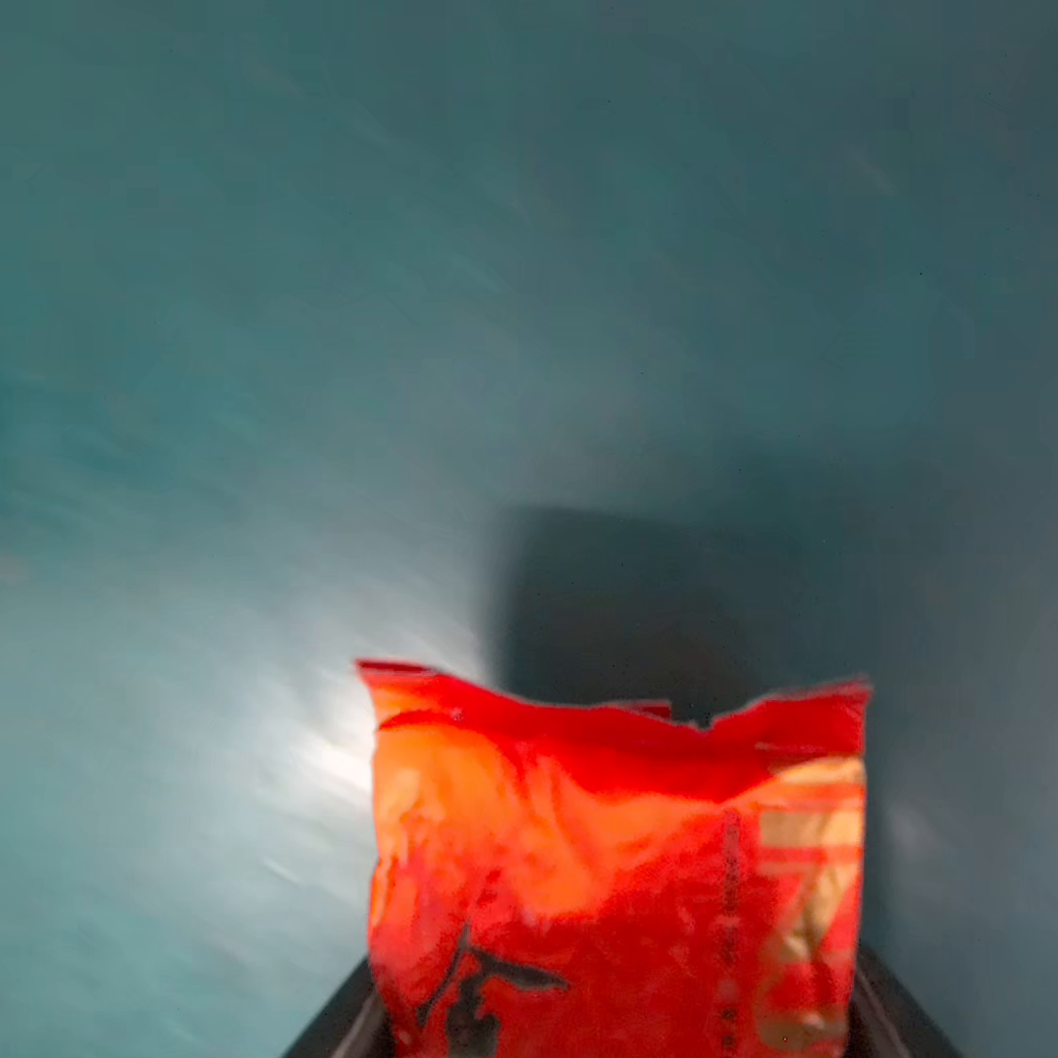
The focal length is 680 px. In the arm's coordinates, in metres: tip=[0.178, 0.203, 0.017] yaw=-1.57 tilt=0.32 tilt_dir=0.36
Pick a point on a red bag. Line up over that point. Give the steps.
Red bag: at (620, 873)
Spot straight below the gripper: (605, 986)
Error right in the picture ≈ 0.004 m
Error up in the picture ≈ 0.028 m
Picture right, in the arm's axes = (cos(yaw), sin(yaw)) = (cos(-1.57), sin(-1.57)) = (0.001, -1.000)
Picture up, in the arm's axes = (-sin(yaw), cos(yaw)) = (1.000, 0.001)
Move = error right × picture right + error up × picture up = 0.004 × (0.001, -1.000) + 0.028 × (1.000, 0.001) = (0.028, -0.004) m
New position = tip + move = (0.178, 0.203) + (0.028, -0.004) = (0.206, 0.199) m
Distance to move = √(0.028² + (-0.004)²) = 0.028 m
Already lined up (within 0.02 m)? 0.028 ≥ 0.02, so no
